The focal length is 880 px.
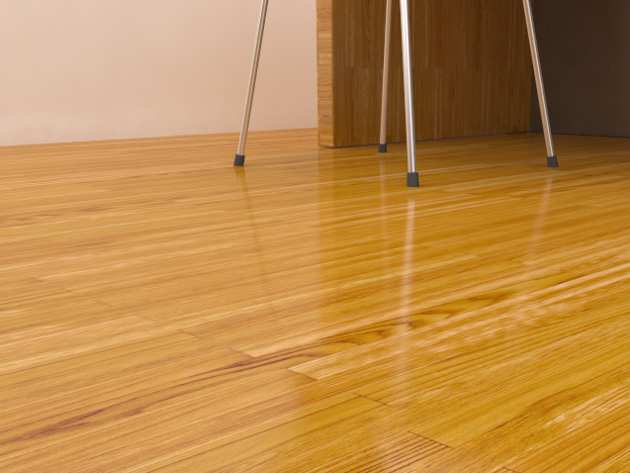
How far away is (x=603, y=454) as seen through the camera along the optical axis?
1.19ft

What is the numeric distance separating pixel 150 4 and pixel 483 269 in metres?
1.69

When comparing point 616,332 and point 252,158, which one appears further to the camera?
point 252,158

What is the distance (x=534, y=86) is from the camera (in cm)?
231

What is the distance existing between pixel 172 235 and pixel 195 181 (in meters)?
0.44

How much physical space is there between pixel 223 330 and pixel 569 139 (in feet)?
5.62

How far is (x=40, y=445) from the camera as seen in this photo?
390 millimetres

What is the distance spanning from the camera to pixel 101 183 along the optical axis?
4.31 feet

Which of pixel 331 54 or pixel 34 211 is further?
pixel 331 54

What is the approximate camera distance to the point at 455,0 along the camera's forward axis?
207 centimetres

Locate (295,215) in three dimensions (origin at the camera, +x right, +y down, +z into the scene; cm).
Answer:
(-2, -2, 100)

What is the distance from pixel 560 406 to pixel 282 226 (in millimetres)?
545

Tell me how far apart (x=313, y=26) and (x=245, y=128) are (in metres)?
1.11

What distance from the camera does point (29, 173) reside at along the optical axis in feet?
4.75

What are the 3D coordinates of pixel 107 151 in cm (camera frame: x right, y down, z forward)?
(-42, -17, 184)

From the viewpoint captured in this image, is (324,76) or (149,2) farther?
(149,2)

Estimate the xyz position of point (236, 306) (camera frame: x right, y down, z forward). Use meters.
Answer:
(-0.05, 0.05, 0.61)

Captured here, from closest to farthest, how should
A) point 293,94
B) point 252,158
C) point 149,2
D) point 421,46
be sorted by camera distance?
point 252,158 → point 421,46 → point 149,2 → point 293,94

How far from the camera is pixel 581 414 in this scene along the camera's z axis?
41 centimetres

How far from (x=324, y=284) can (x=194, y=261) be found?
0.47 feet

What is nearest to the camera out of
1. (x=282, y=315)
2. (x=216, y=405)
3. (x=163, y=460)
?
(x=163, y=460)

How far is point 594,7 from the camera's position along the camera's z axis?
2.15 meters

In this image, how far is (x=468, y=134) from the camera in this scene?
2167 millimetres
